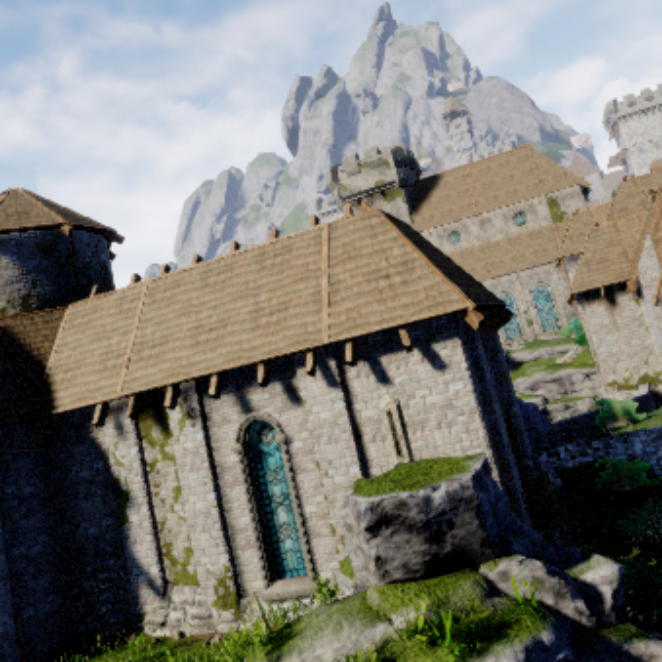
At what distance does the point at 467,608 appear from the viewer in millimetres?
10826

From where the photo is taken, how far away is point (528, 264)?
5028cm

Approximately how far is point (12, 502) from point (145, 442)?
3537mm

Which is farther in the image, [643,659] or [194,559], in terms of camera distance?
[194,559]

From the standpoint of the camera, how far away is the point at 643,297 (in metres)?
31.2

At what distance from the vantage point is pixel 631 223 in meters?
32.2

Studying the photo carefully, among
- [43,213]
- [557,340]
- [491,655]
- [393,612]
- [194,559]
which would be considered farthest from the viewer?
[557,340]

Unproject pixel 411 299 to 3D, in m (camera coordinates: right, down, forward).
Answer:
(1.85, -0.78, 14.29)

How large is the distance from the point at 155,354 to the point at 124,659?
7043 mm

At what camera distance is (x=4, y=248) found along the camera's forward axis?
19898mm

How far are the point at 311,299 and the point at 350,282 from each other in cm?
109

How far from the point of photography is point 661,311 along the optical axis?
28.6 metres

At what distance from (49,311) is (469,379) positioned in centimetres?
1329

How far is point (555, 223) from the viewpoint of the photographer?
5102 cm

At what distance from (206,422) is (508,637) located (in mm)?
9076

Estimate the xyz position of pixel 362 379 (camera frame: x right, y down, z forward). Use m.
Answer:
(0.76, 1.07, 15.05)

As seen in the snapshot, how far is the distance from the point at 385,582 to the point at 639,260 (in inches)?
917

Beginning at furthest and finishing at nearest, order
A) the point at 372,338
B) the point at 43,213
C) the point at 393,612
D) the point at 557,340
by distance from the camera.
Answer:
1. the point at 557,340
2. the point at 43,213
3. the point at 372,338
4. the point at 393,612

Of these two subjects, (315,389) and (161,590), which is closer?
(315,389)

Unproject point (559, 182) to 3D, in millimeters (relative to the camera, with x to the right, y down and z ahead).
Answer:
(19745, -12912, 51973)

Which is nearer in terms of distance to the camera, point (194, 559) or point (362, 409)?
point (362, 409)

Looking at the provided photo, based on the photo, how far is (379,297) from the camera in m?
14.7

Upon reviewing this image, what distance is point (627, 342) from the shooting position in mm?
31942
